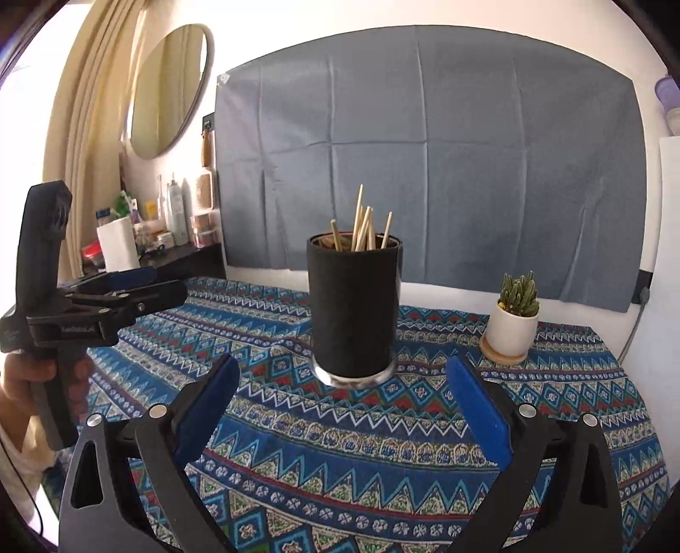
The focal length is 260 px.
**Depth to the tablecloth seen at (x=340, y=451), please. [centimetres] Reply in plain English.**
About 21.0 cm.

**Which one is closer up, the cactus seen at (x=514, y=319) or the spot at (x=525, y=175)? Reply in plain English.**
The closer one is the cactus seen at (x=514, y=319).

**What is the distance between the camera and the spot at (x=290, y=297) in centimetres? Reply in plain English.**
I'd estimate 53.0 cm.

**Which of the chopsticks seen at (x=364, y=226) and the spot at (x=210, y=309) is at the greater distance from the camera? Reply in plain English.**
It would be the spot at (x=210, y=309).

**Does the camera see the spot at (x=173, y=233) from a shorter distance than the spot at (x=440, y=303)?**
No.

